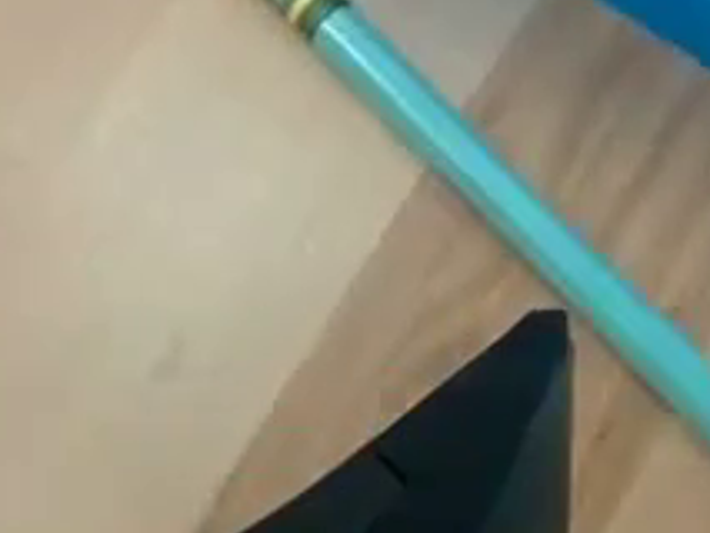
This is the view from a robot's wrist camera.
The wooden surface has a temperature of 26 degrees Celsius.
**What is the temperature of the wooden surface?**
The wooden surface has a temperature of 26 degrees Celsius.

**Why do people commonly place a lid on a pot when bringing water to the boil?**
A lid traps heat and steam, which helps the water to boil more quickly.

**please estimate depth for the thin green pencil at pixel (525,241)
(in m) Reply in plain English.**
From the lens, the thin green pencil at pixel (525,241) is about 0.153 m away.

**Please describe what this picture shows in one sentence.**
A teal pencil with a metal band lies diagonally on a wooden surface, with a black gripper tip below it and part of a blue object in the top right corner.

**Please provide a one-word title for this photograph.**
Pencil

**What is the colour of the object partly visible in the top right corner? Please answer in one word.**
Blue

